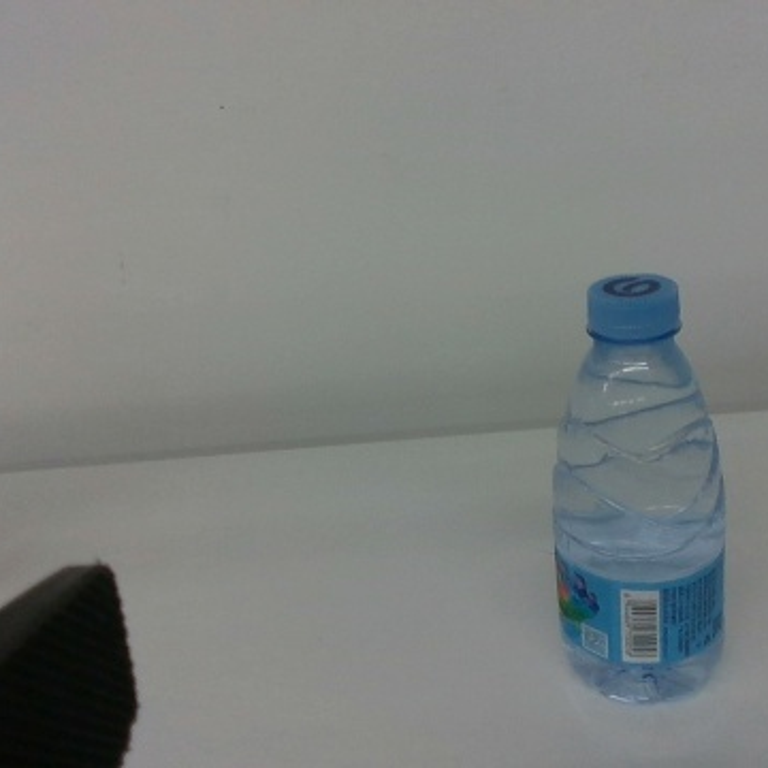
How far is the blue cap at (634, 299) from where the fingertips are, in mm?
208mm

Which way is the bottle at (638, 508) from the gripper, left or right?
right

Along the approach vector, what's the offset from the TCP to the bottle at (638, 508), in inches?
7.8in

